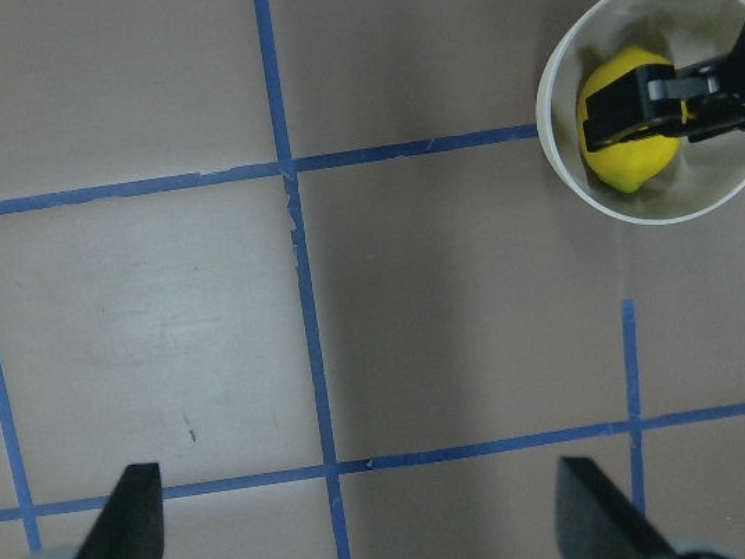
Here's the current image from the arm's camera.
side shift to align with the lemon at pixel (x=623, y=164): 19 cm to the right
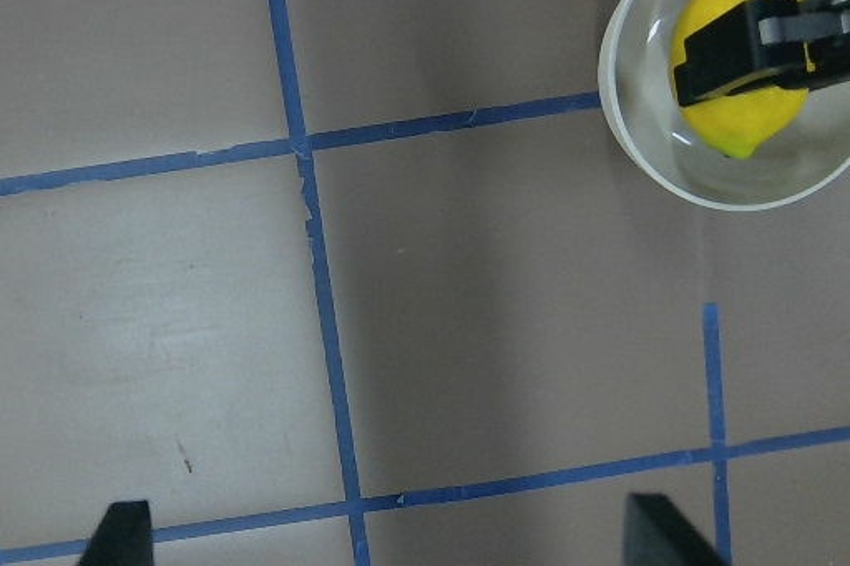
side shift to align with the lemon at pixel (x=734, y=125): 20 cm to the right
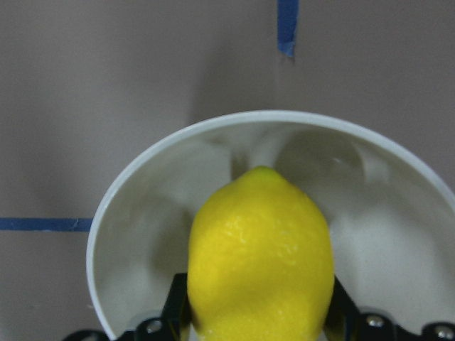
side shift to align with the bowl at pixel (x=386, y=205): 7 cm to the right
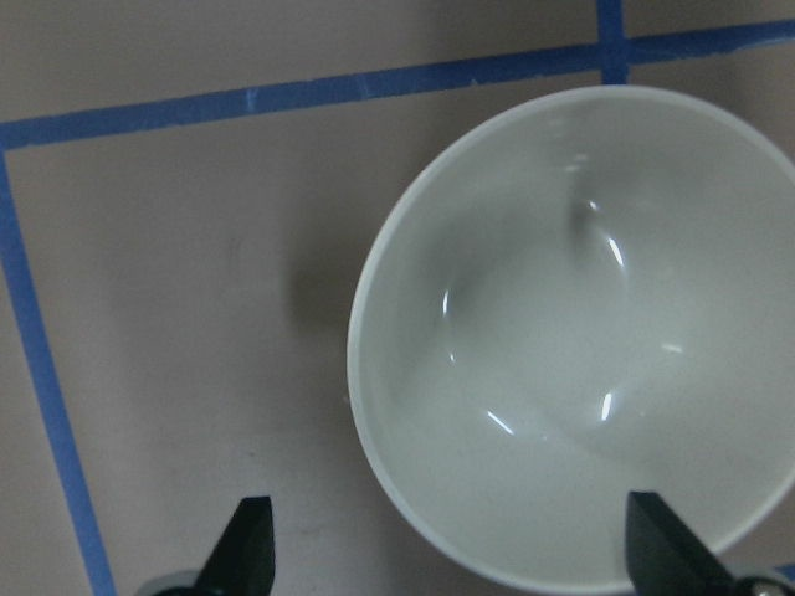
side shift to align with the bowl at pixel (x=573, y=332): 5 cm to the right
